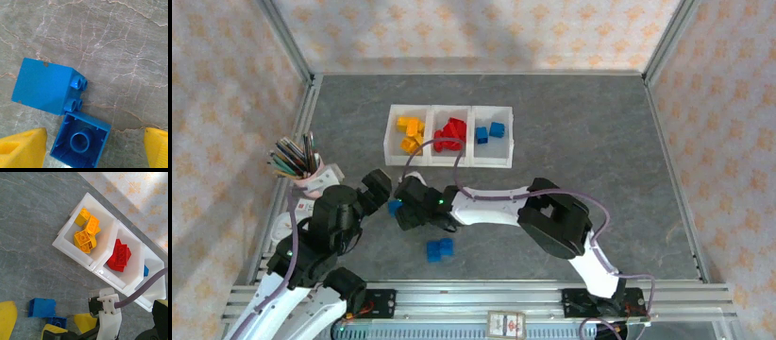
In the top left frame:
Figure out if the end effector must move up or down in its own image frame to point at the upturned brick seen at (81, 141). down
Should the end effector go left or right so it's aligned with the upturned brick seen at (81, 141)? left
